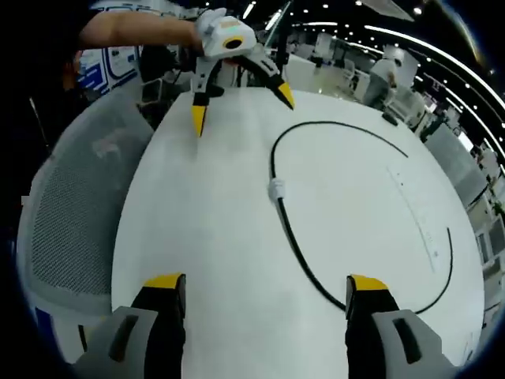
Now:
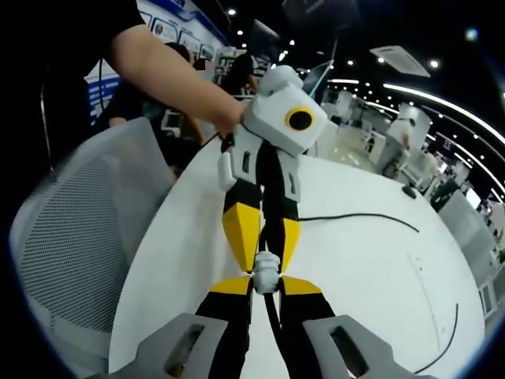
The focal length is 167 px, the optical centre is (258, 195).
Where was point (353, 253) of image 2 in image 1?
[326, 159]
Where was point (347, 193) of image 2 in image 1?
[320, 114]
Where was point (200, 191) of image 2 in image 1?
[178, 129]
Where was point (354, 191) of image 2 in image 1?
[328, 113]
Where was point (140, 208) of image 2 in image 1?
[128, 153]
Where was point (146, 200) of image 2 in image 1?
[132, 147]
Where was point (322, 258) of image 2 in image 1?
[293, 162]
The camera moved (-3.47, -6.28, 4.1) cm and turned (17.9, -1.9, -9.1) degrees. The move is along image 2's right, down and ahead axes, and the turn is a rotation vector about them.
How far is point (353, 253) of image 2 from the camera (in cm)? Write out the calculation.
Match in image 1: (326, 159)
Lens distortion: too large to triangulate
Depth: about 27.4 cm
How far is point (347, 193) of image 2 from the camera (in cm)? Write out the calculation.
Match in image 1: (320, 114)
Lens distortion: too large to triangulate
Depth: about 45.3 cm
